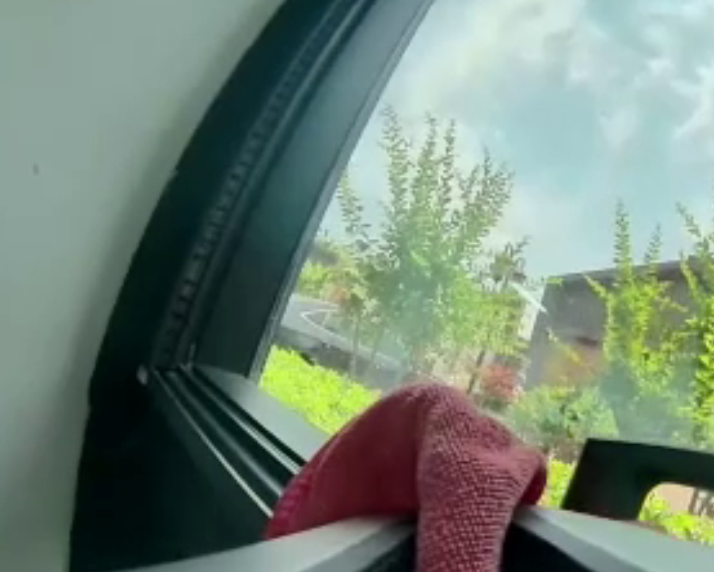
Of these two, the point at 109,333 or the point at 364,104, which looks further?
the point at 364,104

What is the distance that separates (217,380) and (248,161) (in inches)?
7.49

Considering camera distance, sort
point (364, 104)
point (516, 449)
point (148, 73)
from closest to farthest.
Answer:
point (516, 449), point (148, 73), point (364, 104)

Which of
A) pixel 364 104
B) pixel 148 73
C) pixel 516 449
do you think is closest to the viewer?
pixel 516 449

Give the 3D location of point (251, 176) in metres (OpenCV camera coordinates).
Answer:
(-0.096, -0.097, 0.355)

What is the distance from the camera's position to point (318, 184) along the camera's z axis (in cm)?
39.6

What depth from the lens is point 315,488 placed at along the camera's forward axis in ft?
0.350

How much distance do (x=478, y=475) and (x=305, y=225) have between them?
33.8 cm

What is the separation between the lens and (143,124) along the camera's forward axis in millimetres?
331

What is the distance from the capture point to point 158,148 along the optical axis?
1.123 feet

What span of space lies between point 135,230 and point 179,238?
3.8 cm

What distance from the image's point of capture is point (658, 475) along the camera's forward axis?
89 millimetres

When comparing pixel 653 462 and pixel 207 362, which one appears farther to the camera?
pixel 207 362

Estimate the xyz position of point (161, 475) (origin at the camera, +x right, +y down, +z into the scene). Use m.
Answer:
(-0.160, 0.141, 0.285)

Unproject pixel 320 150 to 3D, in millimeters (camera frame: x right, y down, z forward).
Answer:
(-39, -135, 393)

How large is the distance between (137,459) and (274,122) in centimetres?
32.8

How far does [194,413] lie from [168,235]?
0.172 metres

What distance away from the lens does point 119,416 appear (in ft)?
1.096

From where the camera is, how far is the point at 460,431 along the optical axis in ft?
0.302

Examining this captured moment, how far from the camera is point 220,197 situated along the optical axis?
0.343 m

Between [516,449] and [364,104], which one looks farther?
[364,104]

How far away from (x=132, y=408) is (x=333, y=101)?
1.137 ft

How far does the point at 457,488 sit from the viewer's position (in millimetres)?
81
